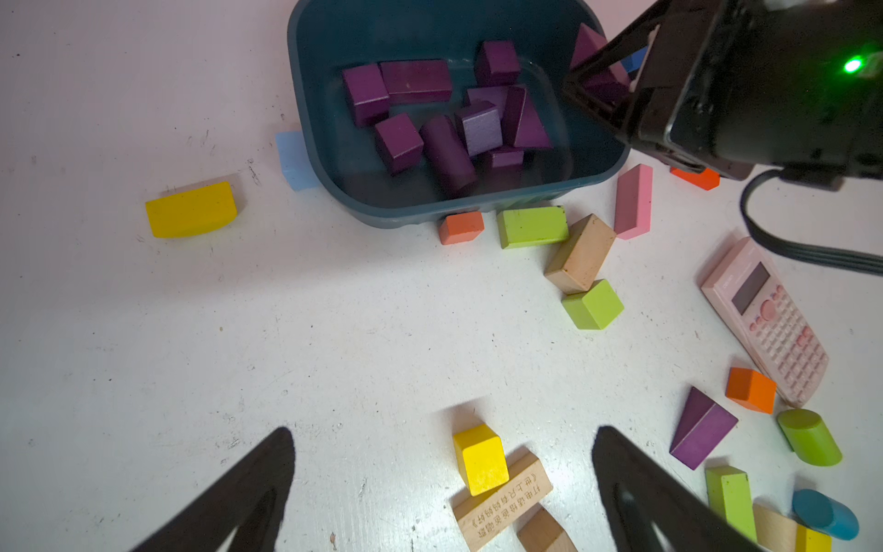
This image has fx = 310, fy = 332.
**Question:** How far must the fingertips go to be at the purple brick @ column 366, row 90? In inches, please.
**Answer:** My estimate: 9.3 inches.

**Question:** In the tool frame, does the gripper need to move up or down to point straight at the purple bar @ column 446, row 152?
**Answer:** In the tool frame, pointing straight at the purple bar @ column 446, row 152 requires the gripper to move up.

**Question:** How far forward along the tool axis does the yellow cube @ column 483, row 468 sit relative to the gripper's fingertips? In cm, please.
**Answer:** 7.0 centimeters in the pointing direction.

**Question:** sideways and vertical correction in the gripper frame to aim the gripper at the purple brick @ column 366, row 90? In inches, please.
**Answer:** Move 2.3 inches to the left and 3.8 inches up.

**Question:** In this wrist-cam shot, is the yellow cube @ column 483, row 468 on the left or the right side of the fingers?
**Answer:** It's right for the yellow cube @ column 483, row 468.

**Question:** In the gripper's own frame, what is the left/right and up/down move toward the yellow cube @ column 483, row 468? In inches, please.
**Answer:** In the end effector's frame, pointing the fingers straight at the yellow cube @ column 483, row 468 calls for a shift of 1.1 inches to the right and 4.8 inches down.

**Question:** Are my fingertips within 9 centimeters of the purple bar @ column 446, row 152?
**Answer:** No.

